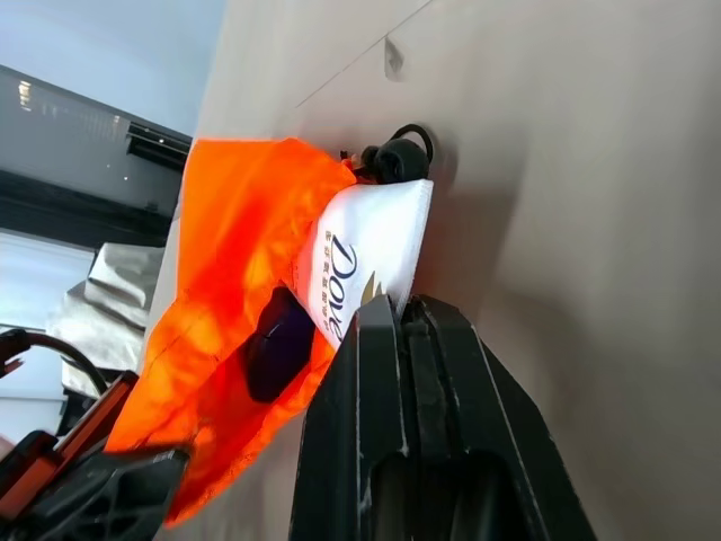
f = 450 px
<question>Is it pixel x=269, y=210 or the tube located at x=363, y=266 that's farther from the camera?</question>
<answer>Pixel x=269, y=210</answer>
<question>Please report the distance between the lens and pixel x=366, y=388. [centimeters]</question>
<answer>6.3 centimeters</answer>
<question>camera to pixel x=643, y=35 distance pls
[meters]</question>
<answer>0.090 meters</answer>
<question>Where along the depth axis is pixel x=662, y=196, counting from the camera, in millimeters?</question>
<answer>80 millimeters</answer>
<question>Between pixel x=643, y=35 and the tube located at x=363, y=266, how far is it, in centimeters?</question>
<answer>7.7 centimeters</answer>
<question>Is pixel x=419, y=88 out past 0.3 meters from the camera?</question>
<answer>No</answer>
